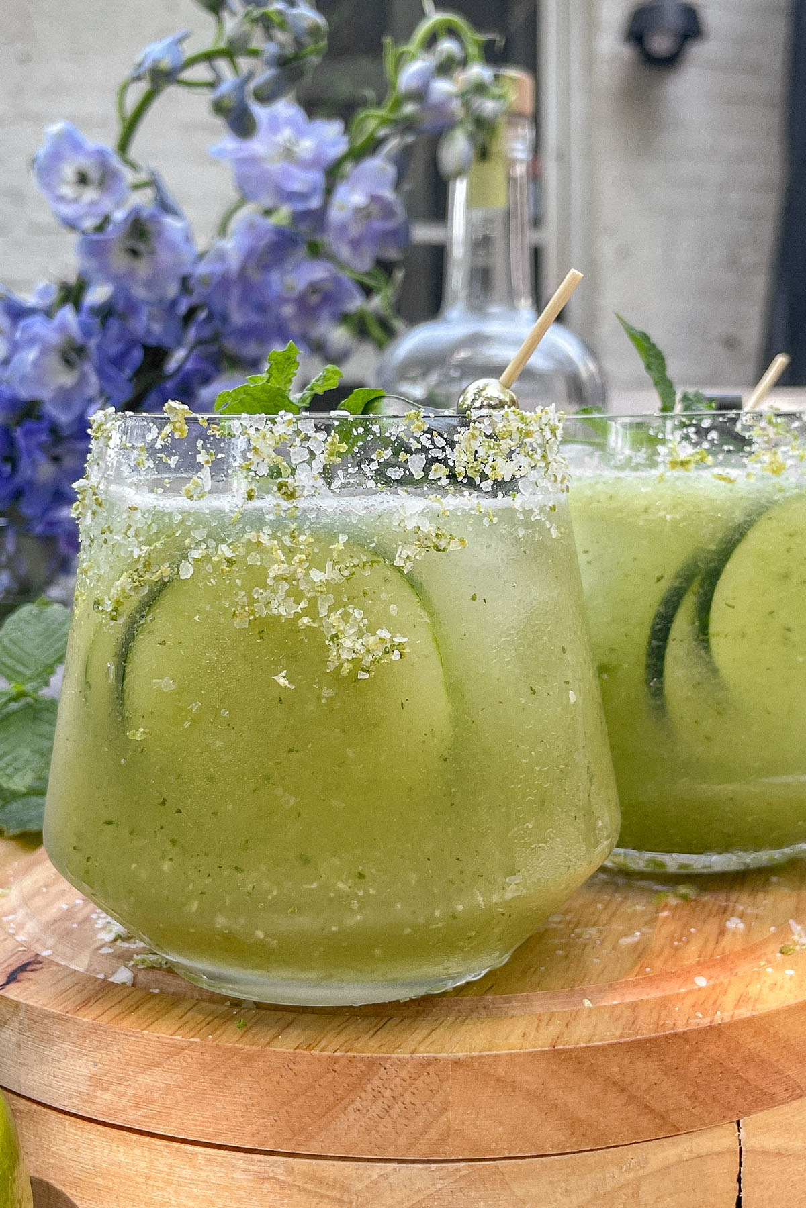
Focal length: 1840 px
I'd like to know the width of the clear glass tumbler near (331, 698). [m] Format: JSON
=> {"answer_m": 0.094}
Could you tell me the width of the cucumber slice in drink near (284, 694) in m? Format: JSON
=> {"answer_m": 0.048}
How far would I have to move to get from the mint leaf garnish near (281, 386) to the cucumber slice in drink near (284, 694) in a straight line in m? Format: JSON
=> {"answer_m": 0.061}
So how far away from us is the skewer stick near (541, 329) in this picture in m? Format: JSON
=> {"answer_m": 0.353}
